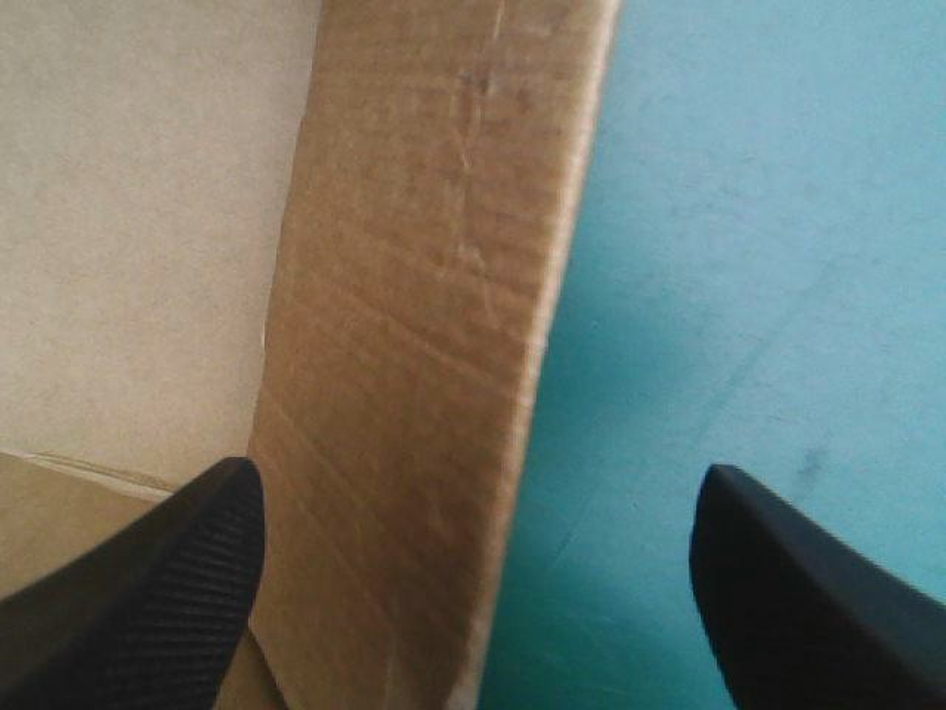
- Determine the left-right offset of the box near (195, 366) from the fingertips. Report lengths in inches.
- Left by 3.3 in.
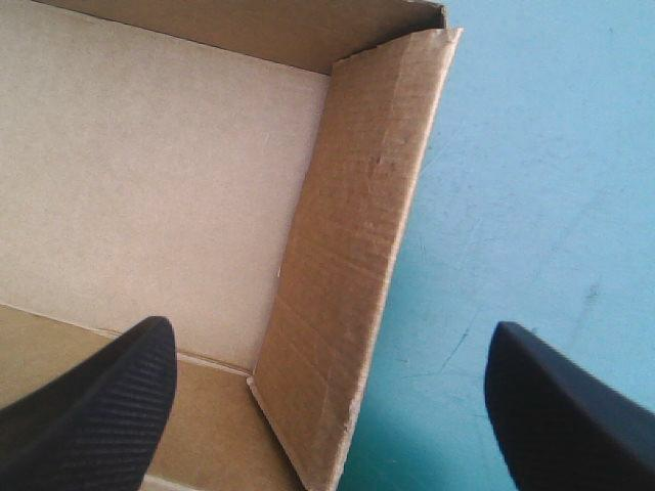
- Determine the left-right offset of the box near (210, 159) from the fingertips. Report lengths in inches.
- Left by 2.7 in.
